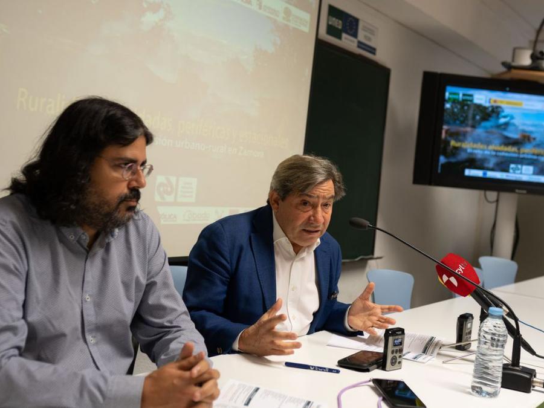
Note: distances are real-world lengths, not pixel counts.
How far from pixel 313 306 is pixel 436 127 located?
3324 mm

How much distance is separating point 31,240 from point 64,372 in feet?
1.07

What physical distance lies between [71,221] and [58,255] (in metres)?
0.09

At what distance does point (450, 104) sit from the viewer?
5.19 metres

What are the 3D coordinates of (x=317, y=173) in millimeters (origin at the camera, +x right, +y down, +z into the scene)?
(163, -111, 2197)

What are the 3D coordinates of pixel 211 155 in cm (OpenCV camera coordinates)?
(-34, -27, 339)

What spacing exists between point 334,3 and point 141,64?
1.96 metres

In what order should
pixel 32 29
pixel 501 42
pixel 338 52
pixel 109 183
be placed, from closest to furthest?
pixel 109 183 < pixel 32 29 < pixel 338 52 < pixel 501 42

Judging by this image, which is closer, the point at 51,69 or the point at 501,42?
the point at 51,69

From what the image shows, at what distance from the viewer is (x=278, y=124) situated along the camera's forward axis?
3834mm

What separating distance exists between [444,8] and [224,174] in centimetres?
276

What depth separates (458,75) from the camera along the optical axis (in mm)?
5158

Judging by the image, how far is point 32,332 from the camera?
1394 millimetres

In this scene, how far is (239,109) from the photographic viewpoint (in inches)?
138

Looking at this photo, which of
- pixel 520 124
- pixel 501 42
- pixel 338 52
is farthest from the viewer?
pixel 501 42

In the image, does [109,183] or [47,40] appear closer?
[109,183]

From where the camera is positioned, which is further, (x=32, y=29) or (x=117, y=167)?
(x=32, y=29)

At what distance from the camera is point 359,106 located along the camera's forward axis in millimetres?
4786

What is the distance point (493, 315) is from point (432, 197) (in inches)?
180

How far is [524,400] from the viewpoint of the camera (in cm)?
167

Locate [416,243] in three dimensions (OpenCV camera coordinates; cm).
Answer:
(141, 39, 597)

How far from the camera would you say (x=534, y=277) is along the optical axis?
6.86 m

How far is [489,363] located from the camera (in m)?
1.68
